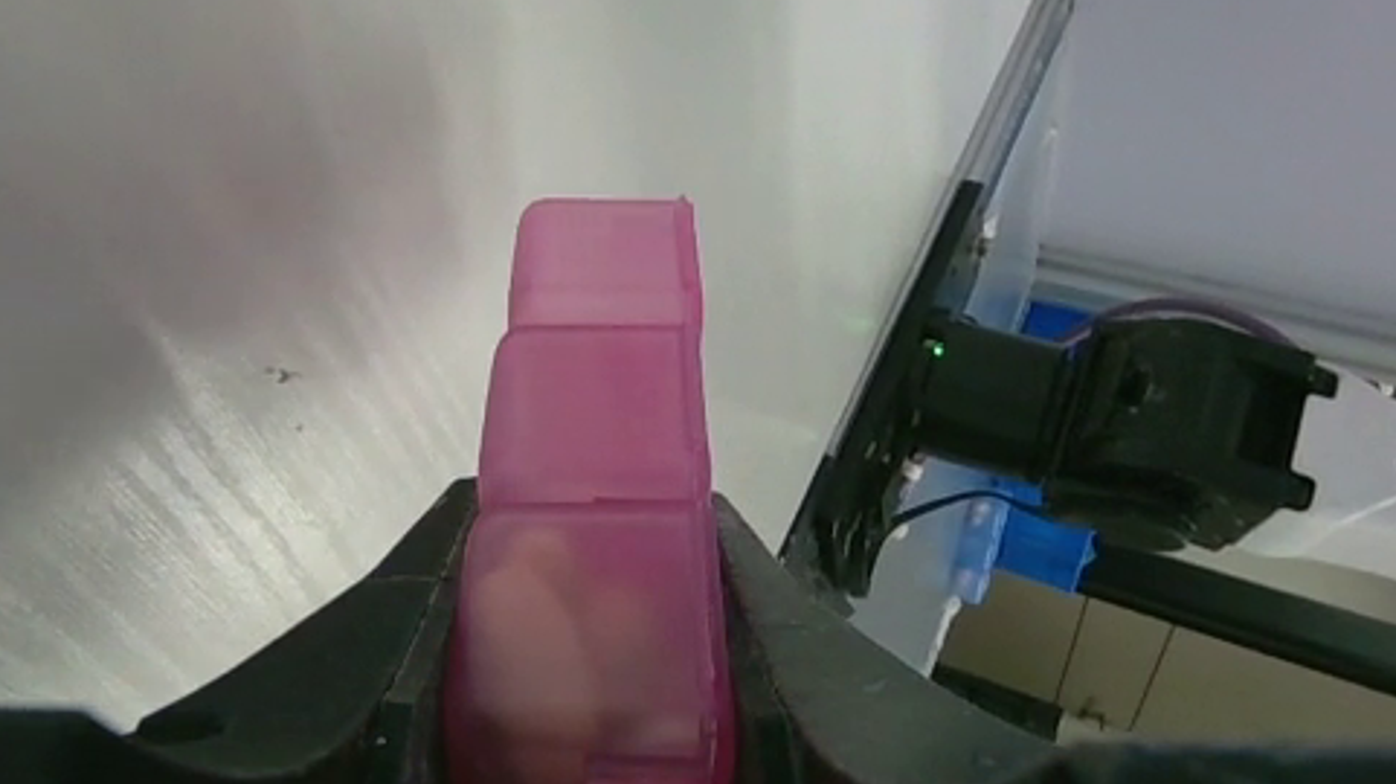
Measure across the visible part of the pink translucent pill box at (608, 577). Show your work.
Physical size ≈ 2.3 cm
Opposite edges: (462, 577), (718, 577)
Size in the image = 718 − 462 = 256 px
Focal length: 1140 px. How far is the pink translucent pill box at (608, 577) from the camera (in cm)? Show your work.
Distance = focal length × physical size ÷ size in the image = 1140 × 2.3 ÷ 256 = 10.2 cm
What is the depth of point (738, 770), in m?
0.084
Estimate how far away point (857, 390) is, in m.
0.460
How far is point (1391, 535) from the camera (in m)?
0.401
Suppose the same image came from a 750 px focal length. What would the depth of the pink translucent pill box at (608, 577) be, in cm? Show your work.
Distance = focal length × physical size ÷ size in the image = 750 × 2.3 ÷ 256 = 6.7 cm
